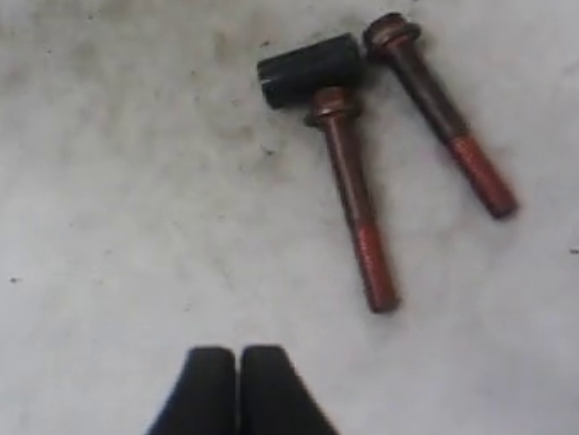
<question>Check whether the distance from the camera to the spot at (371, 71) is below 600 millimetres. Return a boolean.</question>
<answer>true</answer>
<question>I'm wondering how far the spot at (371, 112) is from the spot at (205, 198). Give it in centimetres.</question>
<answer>Best guess: 6.6 centimetres.</answer>
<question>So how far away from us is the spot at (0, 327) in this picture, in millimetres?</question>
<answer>About 310 millimetres.</answer>
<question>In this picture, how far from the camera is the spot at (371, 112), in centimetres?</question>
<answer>Roughly 28.6 centimetres.</answer>
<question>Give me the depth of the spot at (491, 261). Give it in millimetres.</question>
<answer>It's roughly 267 millimetres from the lens.</answer>
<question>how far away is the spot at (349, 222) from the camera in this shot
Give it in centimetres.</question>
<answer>I'd estimate 27.4 centimetres.</answer>
